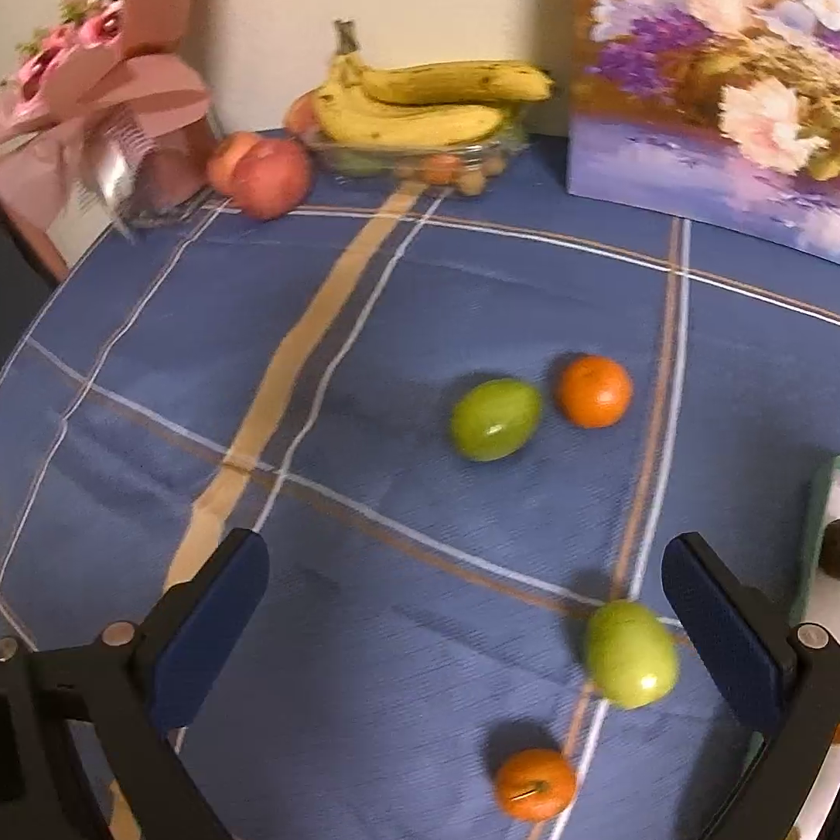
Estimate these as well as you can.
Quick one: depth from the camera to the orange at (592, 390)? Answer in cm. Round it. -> 24
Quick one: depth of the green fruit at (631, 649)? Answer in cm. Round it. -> 16
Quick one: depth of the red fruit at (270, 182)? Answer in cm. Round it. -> 36
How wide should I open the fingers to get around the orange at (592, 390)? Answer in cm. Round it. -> 4
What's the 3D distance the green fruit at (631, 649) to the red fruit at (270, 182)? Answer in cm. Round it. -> 42
